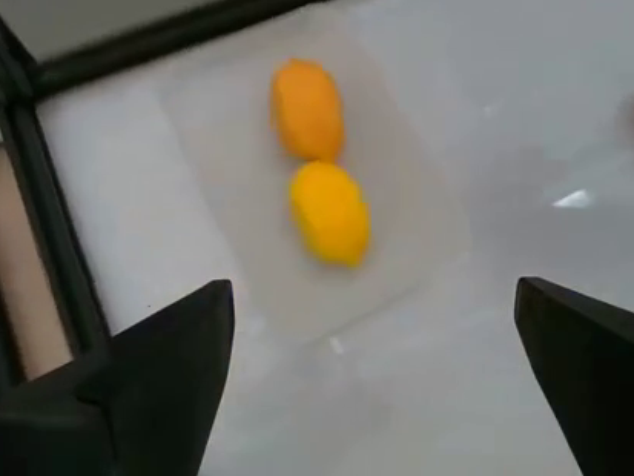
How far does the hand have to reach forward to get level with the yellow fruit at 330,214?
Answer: Approximately 18.8 cm.
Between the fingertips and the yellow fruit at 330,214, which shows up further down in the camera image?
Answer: The fingertips.
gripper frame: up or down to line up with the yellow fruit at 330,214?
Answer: Down.
